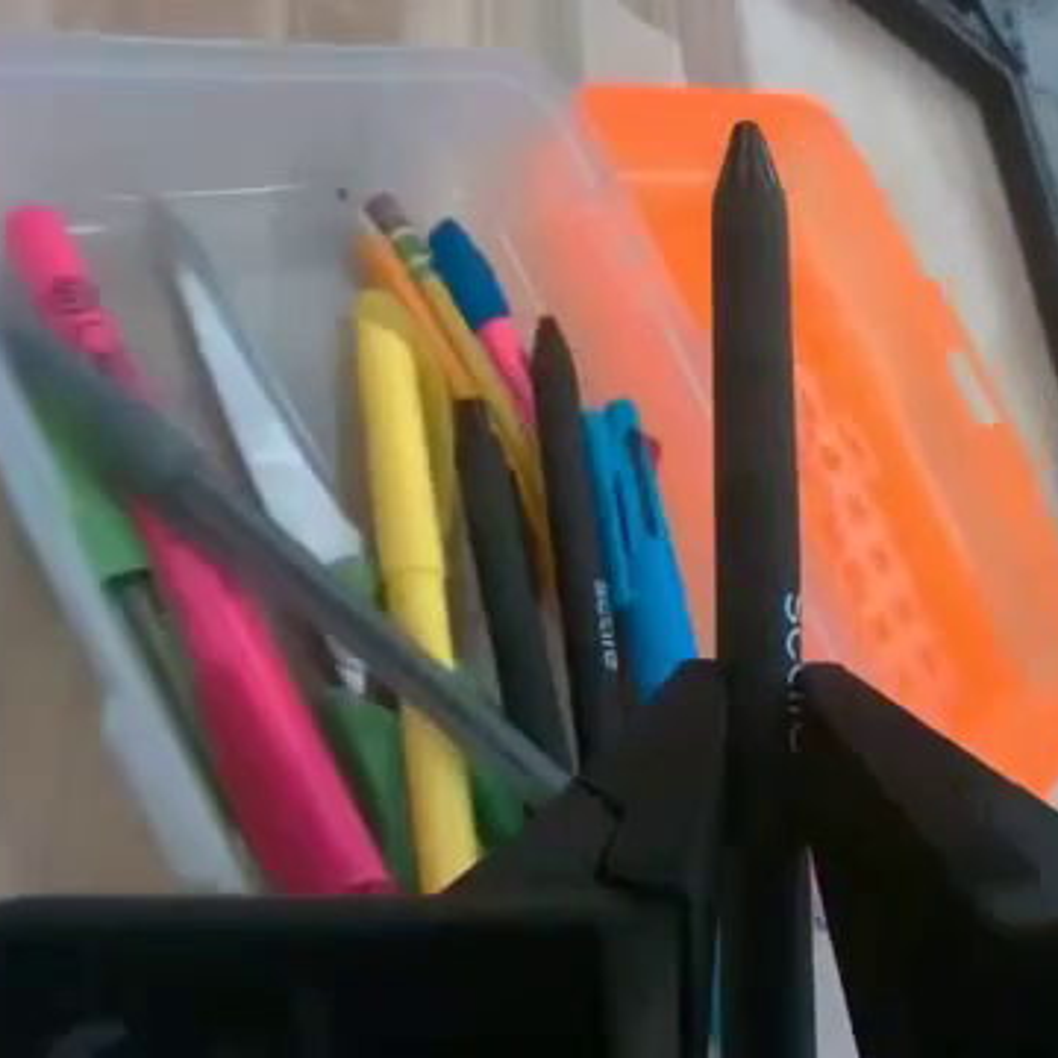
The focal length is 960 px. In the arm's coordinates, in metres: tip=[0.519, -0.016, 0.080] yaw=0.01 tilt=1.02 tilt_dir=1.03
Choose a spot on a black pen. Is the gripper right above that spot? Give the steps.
Black pen: pixel (747, 471)
Where the gripper would land: (455, 790)
Error right in the picture ≈ -0.013 m (measured in the arm's xy plane; from this camera angle, the point appears right of the landing spot)
Error up in the picture ≈ 0.020 m
Picture right, in the arm's axes = (cos(yaw), sin(yaw)) = (cos(0.01), sin(0.01)) = (1.000, 0.010)
Picture up, in the arm's axes = (-sin(yaw), cos(yaw)) = (-0.010, 1.000)
Move = error right · picture right + error up · picture up = -0.013 · (1.000, 0.010) + 0.020 · (-0.010, 1.000) = (-0.013, 0.020) m
Goal = tip + move = (0.519, -0.016) + (-0.013, 0.020) = (0.506, 0.004) m
Length of the move = √((-0.013)² + 0.020²) = 0.024 m
Lined up (within 0.02 m)? 0.024 ≥ 0.02, so no
